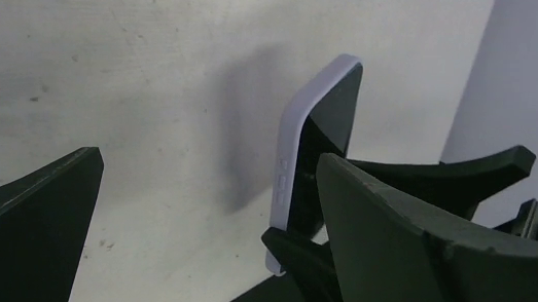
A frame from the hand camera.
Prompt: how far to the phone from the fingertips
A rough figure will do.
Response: 4 inches away.

